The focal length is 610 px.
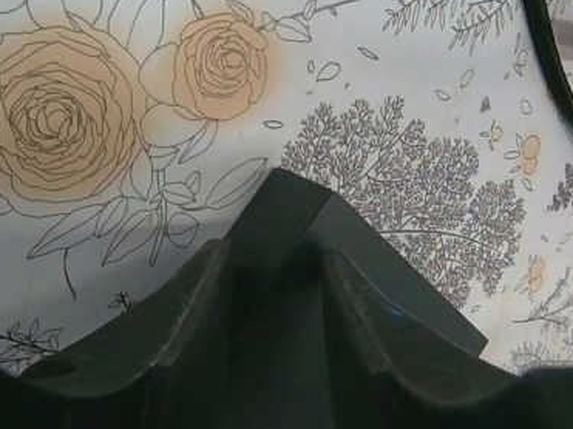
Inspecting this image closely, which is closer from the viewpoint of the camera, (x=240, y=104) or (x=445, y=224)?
(x=240, y=104)

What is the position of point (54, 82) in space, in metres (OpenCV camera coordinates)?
(-0.049, -0.028, 0.125)

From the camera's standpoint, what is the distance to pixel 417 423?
4.6 centimetres

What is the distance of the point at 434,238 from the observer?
0.709ft

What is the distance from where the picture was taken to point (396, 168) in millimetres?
194

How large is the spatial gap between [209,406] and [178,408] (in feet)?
0.108

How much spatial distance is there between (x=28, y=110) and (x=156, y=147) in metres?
0.030

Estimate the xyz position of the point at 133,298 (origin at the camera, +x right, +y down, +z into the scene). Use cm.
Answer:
(-3.8, 2.1, 15.3)

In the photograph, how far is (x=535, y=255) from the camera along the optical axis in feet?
0.857

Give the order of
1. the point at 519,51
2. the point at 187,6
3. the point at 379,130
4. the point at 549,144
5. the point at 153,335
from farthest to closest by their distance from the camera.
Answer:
the point at 549,144, the point at 519,51, the point at 379,130, the point at 187,6, the point at 153,335

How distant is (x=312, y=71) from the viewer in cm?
16.3

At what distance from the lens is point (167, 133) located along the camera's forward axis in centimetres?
14.4

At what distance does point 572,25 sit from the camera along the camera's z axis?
0.228m

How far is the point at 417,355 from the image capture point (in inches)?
3.24

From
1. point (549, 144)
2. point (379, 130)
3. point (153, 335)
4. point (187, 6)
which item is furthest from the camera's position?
point (549, 144)

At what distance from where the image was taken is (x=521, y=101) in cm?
22.2

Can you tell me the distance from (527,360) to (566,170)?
0.092m

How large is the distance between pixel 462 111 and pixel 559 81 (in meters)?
0.049

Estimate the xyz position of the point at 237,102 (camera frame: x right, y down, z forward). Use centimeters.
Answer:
(-1.2, -2.8, 15.2)

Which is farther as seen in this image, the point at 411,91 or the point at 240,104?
the point at 411,91

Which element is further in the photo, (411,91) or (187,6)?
(411,91)

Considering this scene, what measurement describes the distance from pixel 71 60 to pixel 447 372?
9.8cm

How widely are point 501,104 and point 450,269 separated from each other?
63mm
